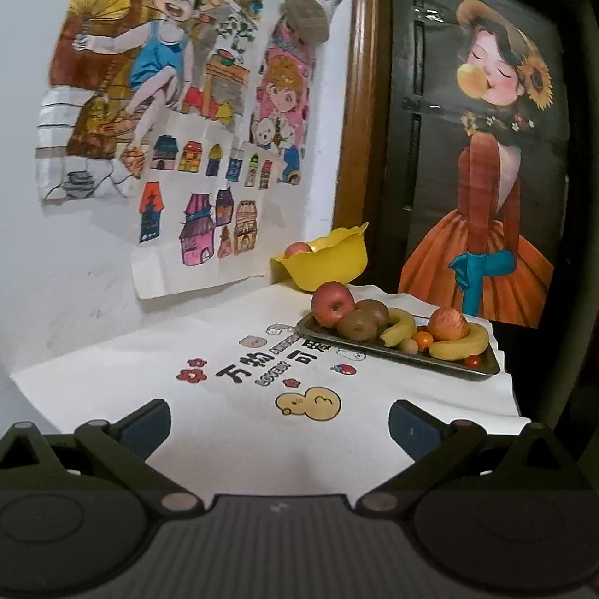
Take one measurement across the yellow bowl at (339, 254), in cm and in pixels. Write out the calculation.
True size ≈ 17.0 cm
Edges: (292, 279), (365, 245)
Size in pixels = sqrt((365 - 292)^2 + (279 - 245)^2) = 81 px
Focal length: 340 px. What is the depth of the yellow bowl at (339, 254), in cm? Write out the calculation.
Distance = focal length * true size / size in pixels = 340 * 17.0 / 81 = 71.4 cm
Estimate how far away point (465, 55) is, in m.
0.775
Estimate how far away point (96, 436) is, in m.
0.080
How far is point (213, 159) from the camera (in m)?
0.478
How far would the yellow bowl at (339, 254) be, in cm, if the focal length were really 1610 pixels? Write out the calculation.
Distance = focal length * true size / size in pixels = 1610 * 17.0 / 81 = 337.9 cm
